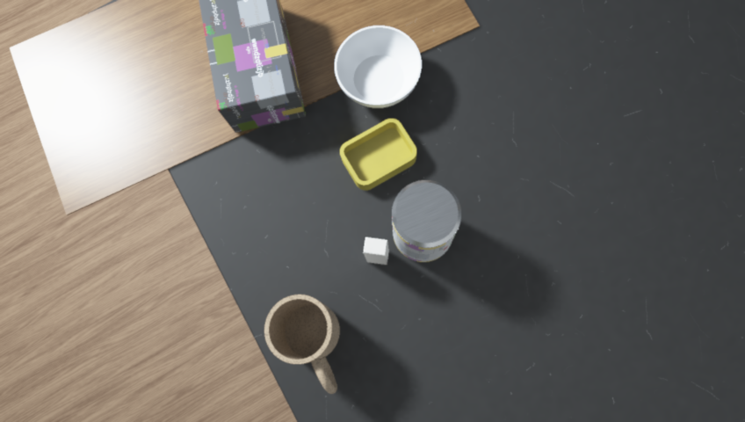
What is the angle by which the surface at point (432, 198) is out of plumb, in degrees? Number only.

90

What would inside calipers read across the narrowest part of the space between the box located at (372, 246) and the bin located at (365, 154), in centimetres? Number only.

7.6

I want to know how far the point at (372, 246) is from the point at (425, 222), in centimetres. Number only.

7.1

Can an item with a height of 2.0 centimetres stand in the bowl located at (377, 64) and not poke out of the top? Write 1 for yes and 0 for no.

1

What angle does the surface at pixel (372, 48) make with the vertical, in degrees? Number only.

43

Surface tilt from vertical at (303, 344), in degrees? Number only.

90

